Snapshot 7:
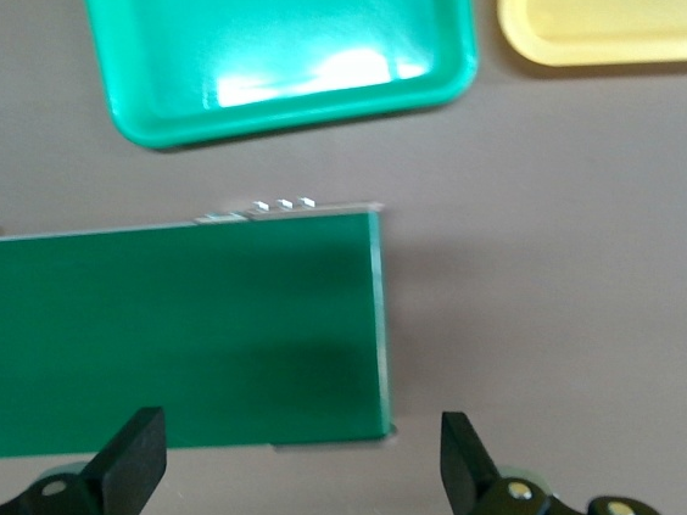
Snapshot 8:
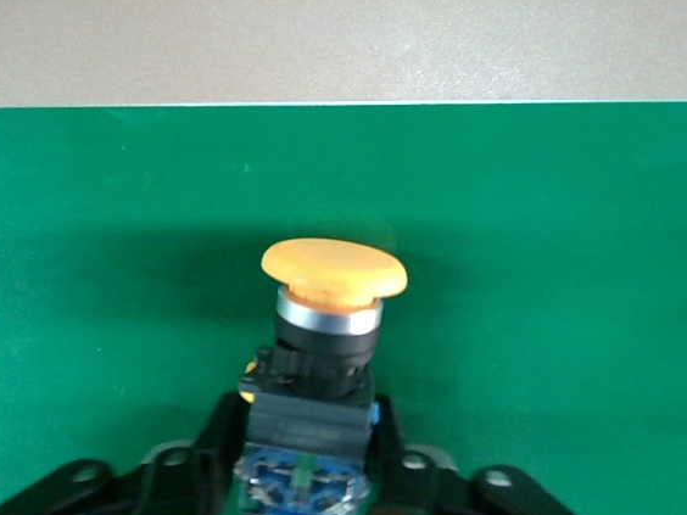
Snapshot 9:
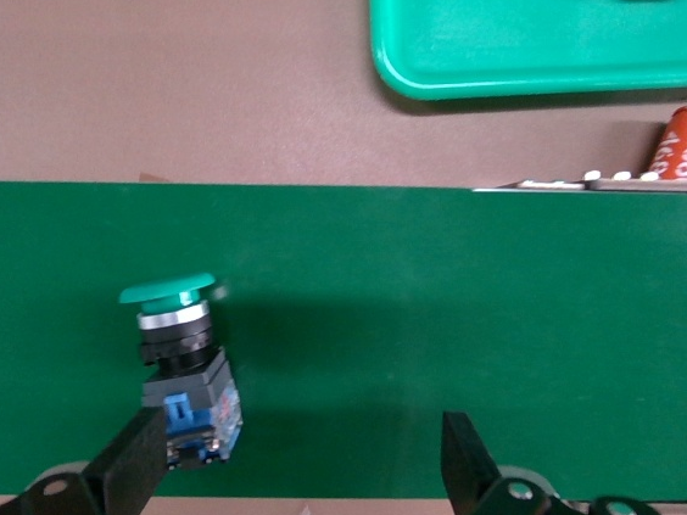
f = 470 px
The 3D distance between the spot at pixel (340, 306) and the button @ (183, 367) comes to 7 cm.
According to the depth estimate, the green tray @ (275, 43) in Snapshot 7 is 33 cm from the camera.
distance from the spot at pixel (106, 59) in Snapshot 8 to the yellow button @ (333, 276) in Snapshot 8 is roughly 16 cm
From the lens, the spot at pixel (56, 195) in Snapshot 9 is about 21 cm away.
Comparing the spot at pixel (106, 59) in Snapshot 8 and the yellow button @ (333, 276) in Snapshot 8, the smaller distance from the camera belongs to the yellow button @ (333, 276) in Snapshot 8.
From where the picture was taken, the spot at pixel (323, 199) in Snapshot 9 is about 22 cm away.
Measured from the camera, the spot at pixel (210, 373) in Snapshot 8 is 15 cm away.
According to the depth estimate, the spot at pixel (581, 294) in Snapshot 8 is 14 cm from the camera.
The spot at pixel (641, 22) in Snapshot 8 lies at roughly 19 cm from the camera.
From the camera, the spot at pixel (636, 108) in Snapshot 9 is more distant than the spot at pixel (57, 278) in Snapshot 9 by 7 cm.
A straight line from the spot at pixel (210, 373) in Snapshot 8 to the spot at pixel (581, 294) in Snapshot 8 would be 12 cm long.
